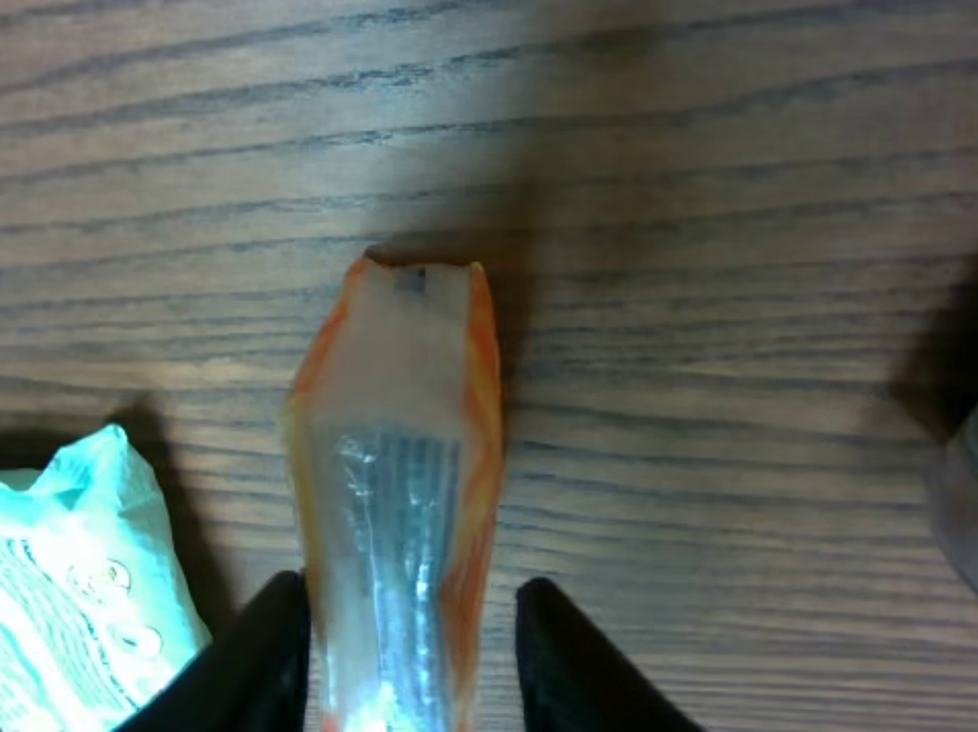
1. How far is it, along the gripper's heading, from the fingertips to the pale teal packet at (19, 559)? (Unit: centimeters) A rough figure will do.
Depth-wise, along the approach, the pale teal packet at (19, 559) lies in front of the fingers by 4 cm.
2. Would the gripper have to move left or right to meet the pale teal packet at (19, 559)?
To line up with the pale teal packet at (19, 559), the gripper must shift left.
